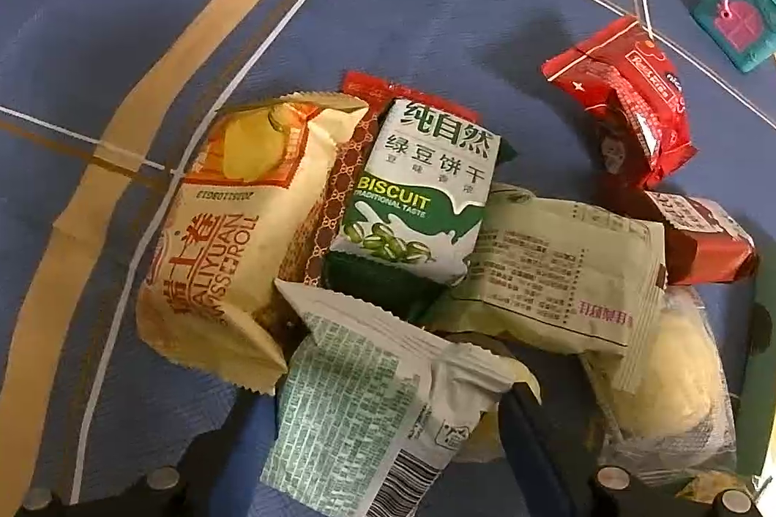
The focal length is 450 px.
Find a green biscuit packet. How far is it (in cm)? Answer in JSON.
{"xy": [403, 243], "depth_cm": 13.1}
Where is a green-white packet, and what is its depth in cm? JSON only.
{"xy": [378, 401], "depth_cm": 11.0}
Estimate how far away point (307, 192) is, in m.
0.128
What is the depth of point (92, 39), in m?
0.174
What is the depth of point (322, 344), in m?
0.114
